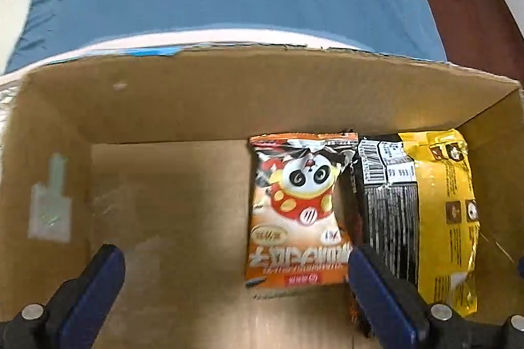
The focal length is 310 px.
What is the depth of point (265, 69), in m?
0.144
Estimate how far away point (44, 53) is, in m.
0.642
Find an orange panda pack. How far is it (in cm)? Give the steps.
Position in the image: (298, 245)
Endpoints: (299, 287), (304, 133)
Size in pixels = √((304 - 299)² + (287 - 133)²) = 154 px
Actual size ≈ 10.4 cm
Depth = focal length · actual size / size in pixels = 310 · 10.4 / 154 = 20.9 cm
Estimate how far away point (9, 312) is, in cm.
10.5
